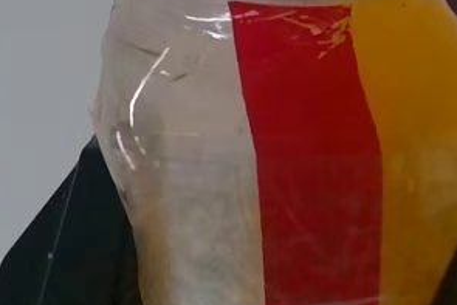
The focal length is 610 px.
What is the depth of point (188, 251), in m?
0.065
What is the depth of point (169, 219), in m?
0.064
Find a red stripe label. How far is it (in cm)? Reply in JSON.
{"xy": [313, 135], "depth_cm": 5.8}
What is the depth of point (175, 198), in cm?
6.3
